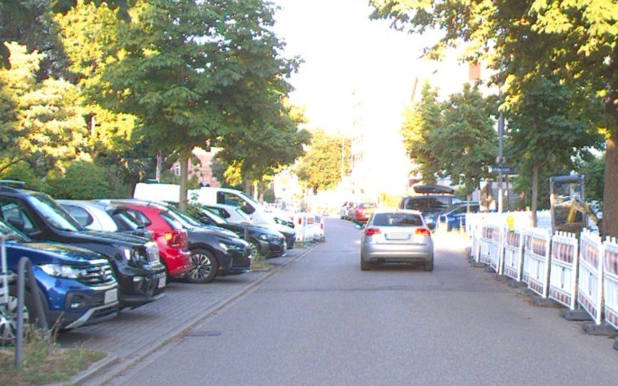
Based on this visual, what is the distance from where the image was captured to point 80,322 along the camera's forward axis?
1295 centimetres

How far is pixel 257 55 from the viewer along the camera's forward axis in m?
28.2

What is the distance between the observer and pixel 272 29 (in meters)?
27.8

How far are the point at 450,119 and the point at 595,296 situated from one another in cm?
4238

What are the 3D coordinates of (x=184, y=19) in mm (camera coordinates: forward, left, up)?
(28634, 2935, 3963)

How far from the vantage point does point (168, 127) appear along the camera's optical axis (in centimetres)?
2741

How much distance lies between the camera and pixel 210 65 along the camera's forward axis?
97.1ft

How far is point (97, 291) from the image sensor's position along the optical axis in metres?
13.1

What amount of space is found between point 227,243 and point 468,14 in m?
7.16

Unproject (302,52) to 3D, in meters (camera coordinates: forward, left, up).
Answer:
(30.25, 0.15, 3.44)

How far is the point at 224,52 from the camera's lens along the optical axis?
90.9 feet

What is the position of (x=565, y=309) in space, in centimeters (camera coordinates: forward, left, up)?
(1669, -372, -162)

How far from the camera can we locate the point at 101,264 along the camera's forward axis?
532 inches

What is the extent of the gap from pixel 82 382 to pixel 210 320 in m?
5.67

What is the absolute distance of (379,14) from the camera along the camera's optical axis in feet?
69.4
